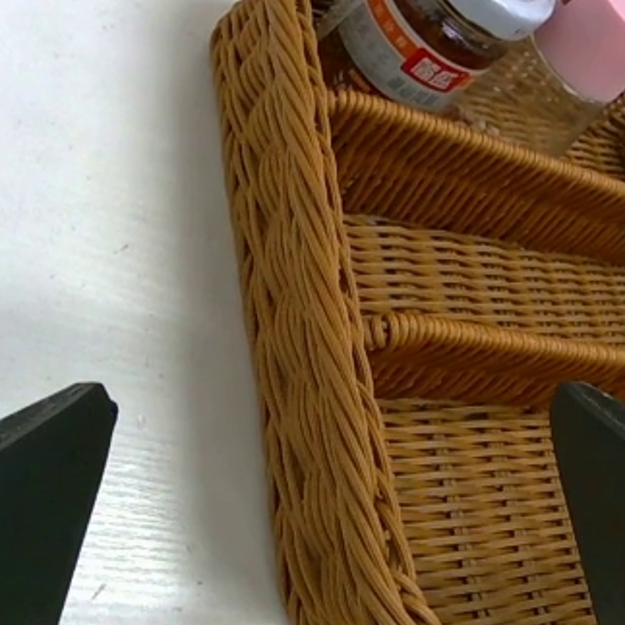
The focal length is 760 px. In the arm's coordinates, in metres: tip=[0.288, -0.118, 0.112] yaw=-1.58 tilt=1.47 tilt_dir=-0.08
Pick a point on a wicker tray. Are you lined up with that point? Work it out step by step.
Wicker tray: at (436, 271)
Going straight down, the gripper lands at: (145, 525)
Gap right in the picture ≈ 0.107 m
Gap up in the picture ≈ 0.124 m
Picture right, in the arm's axes = (cos(yaw), sin(yaw)) = (cos(-1.58), sin(-1.58)) = (-0.009, -1.000)
Picture up, in the arm's axes = (-sin(yaw), cos(yaw)) = (1.000, -0.009)
Move = gap right · picture right + gap up · picture up = 0.107 · (-0.009, -1.000) + 0.124 · (1.000, -0.009) = (0.123, -0.108) m
Target = tip + move = (0.288, -0.118) + (0.123, -0.108) = (0.411, -0.226) m
Length of the move = √(0.123² + (-0.108)²) = 0.164 m
Lined up (within 0.02 m)? 0.164 ≥ 0.02, so no
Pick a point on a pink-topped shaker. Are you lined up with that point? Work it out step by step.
Pink-topped shaker: at (608, 33)
Going straight down, the gripper lands at: (145, 525)
Gap right in the picture ≈ 0.108 m
Gap up in the picture ≈ 0.171 m
Picture right, in the arm's axes = (cos(yaw), sin(yaw)) = (cos(-1.58), sin(-1.58)) = (-0.009, -1.000)
Picture up, in the arm's axes = (-sin(yaw), cos(yaw)) = (1.000, -0.009)
Move = gap right · picture right + gap up · picture up = 0.108 · (-0.009, -1.000) + 0.171 · (1.000, -0.009) = (0.170, -0.110) m
Target = tip + move = (0.288, -0.118) + (0.170, -0.110) = (0.458, -0.228) m
Length of the move = √(0.170² + (-0.110)²) = 0.202 m
Lined up (within 0.02 m)? 0.202 ≥ 0.02, so no
